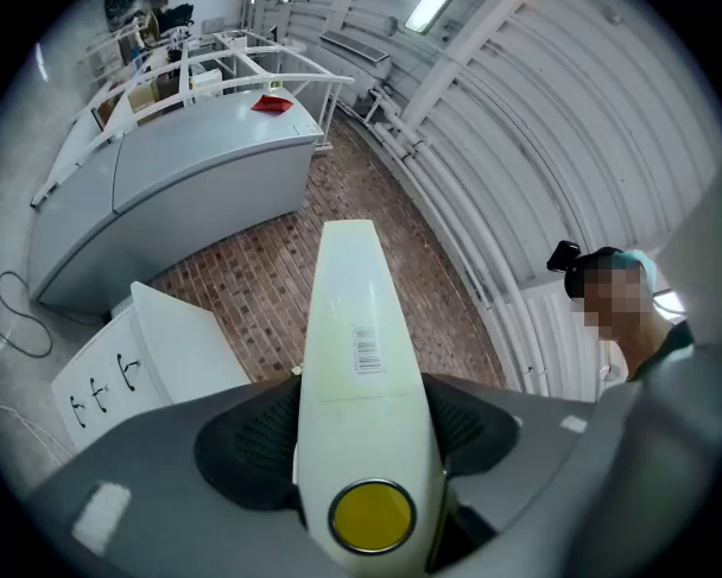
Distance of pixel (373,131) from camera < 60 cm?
no
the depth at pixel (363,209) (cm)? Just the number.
135.4
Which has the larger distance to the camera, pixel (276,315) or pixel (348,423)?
pixel (276,315)
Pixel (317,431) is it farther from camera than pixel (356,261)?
no
